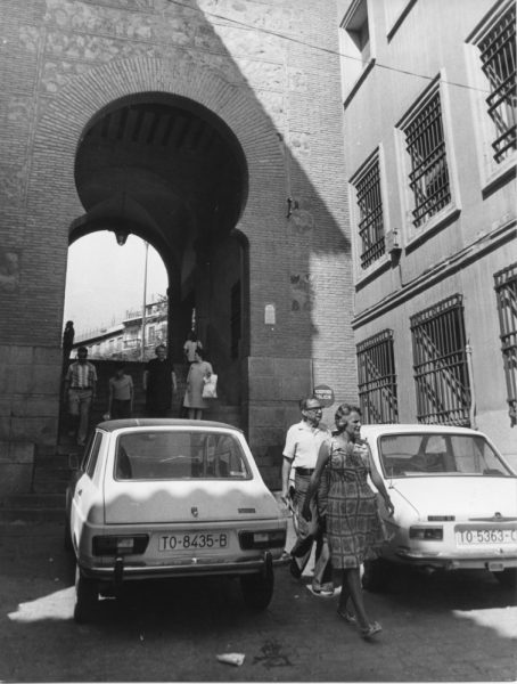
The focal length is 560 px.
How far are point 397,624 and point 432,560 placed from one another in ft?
1.81

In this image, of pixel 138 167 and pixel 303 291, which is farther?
pixel 138 167

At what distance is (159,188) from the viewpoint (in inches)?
728

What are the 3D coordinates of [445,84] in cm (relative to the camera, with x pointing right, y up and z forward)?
(325, 445, 979)

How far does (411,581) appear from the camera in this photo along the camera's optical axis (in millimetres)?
5508

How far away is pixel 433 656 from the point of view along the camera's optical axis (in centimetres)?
375

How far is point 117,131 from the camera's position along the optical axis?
16.6 m

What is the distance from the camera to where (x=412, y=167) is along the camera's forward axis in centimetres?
1116

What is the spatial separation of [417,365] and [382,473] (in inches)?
206

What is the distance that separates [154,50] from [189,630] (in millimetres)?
12061

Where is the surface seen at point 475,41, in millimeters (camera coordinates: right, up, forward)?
(3469, 4798, 9031)

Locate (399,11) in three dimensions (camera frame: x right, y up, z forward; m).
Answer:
(2.90, 6.80, 11.66)

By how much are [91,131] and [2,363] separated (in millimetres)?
8971

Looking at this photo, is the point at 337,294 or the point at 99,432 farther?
the point at 337,294

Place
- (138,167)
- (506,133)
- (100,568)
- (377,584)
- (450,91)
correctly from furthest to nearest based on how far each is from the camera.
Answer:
(138,167) > (450,91) > (506,133) > (377,584) > (100,568)

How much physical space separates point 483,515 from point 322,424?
2.26 meters

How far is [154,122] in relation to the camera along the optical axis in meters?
15.9

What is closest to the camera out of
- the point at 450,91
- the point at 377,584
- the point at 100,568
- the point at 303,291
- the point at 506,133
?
the point at 100,568

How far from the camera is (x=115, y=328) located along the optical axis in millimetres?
72500

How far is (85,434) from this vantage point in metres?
10.4

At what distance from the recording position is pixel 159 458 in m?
4.91

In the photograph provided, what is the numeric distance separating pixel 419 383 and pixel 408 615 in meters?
6.00

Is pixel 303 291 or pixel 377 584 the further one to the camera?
pixel 303 291
